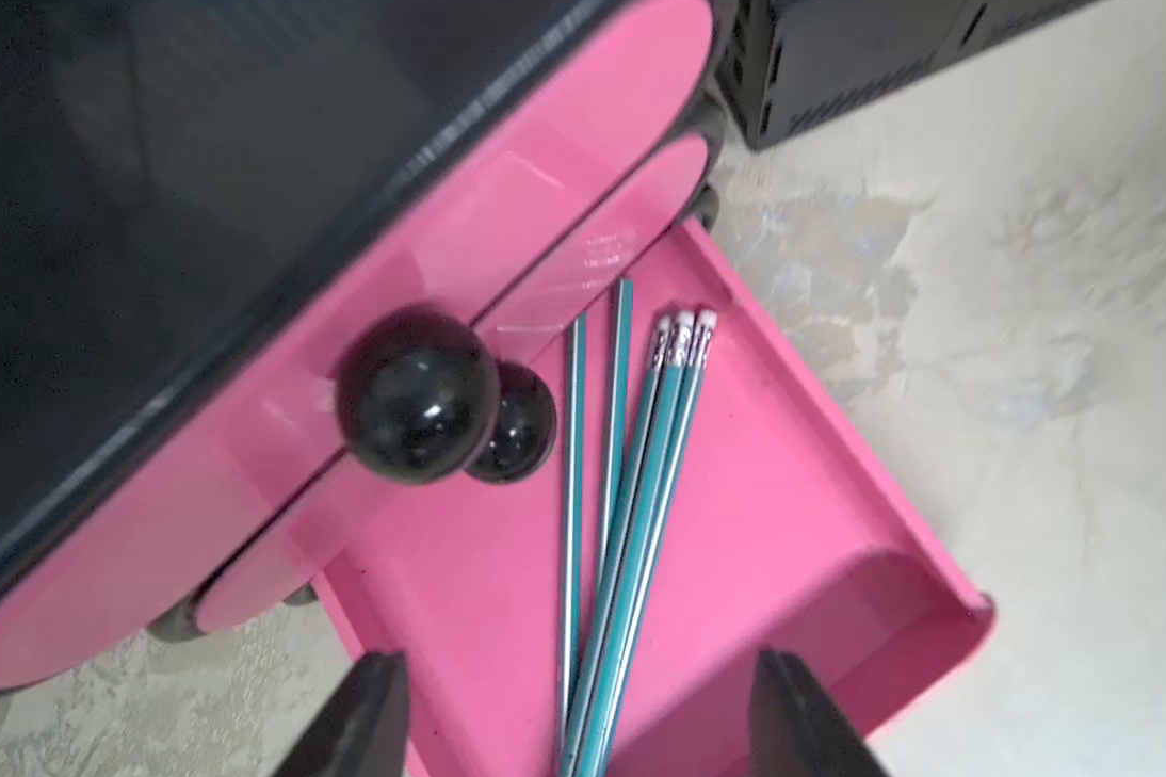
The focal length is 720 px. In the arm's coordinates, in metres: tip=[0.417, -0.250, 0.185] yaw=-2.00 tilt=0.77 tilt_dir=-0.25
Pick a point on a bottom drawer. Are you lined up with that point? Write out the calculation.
Bottom drawer: at (804, 561)
Going straight down, the gripper lands at: (671, 578)
Error right in the image ≈ 0.047 m
Error up in the image ≈ 0.005 m
Image right, in the arm's axes = (cos(yaw), sin(yaw)) = (cos(-2.00), sin(-2.00)) = (-0.416, -0.909)
Image up, in the arm's axes = (-sin(yaw), cos(yaw)) = (0.909, -0.416)
Move = error right × image right + error up × image up = 0.047 × (-0.416, -0.909) + 0.005 × (0.909, -0.416) = (-0.015, -0.045) m
New position = tip + move = (0.417, -0.250) + (-0.015, -0.045) = (0.402, -0.295) m
Length of the move = √((-0.015)² + (-0.045)²) = 0.047 m
Lined up (within 0.02 m)? 0.047 ≥ 0.02, so no
